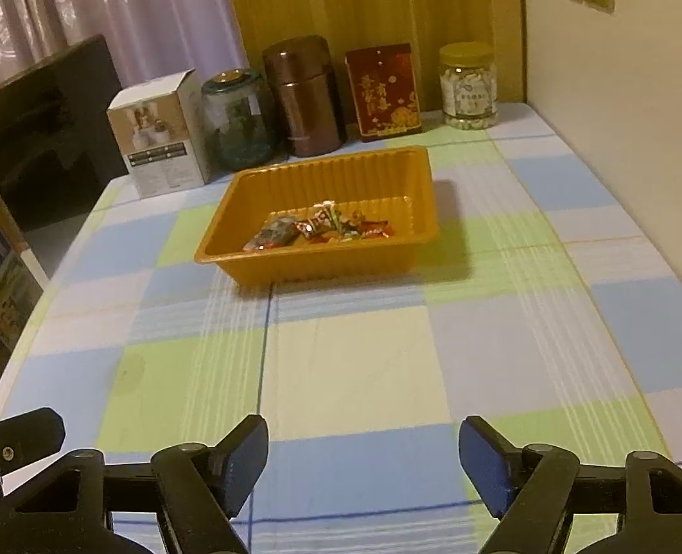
How far off is the spot at pixel [672, 280] from the spot at pixel [94, 110]? (in millimetres) Roughly is fine. Reply in plain English. Answer: About 1136 millimeters apart.
Along the viewing direction, how far away is the spot at pixel [94, 110]? (in millimetres) Roughly is fine. Reply in plain English. Answer: That's 958 millimeters.
If you measured from the camera, would the spot at pixel [171, 372] or the spot at pixel [442, 232] be closer? Reply in plain English. Answer: That would be the spot at pixel [171, 372].
